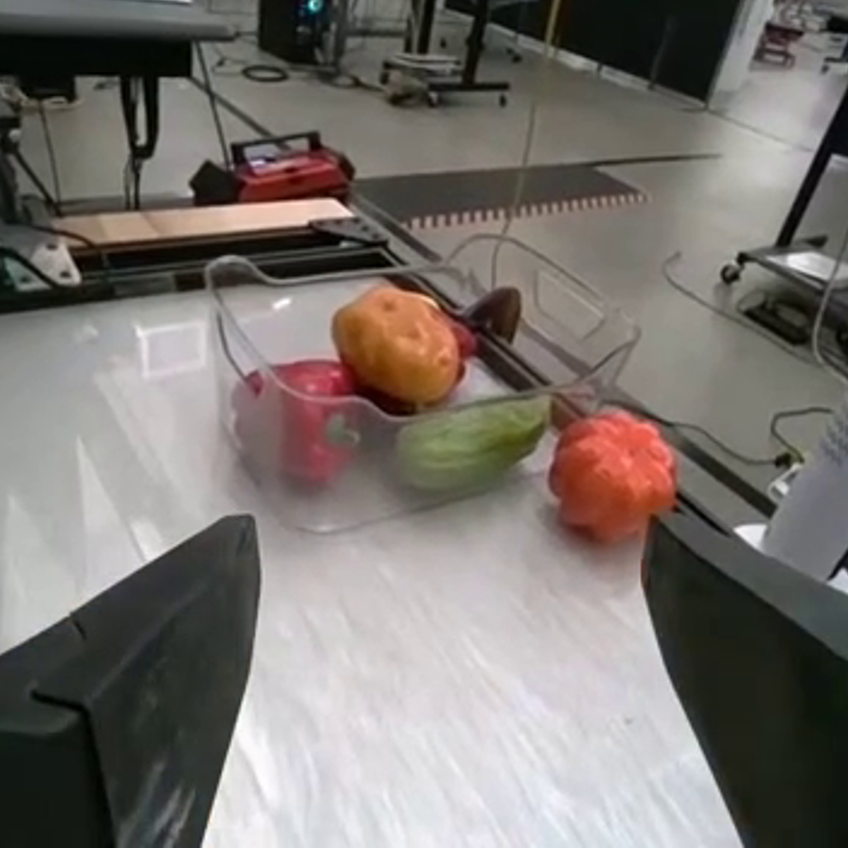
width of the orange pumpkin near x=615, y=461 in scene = 7 centimeters
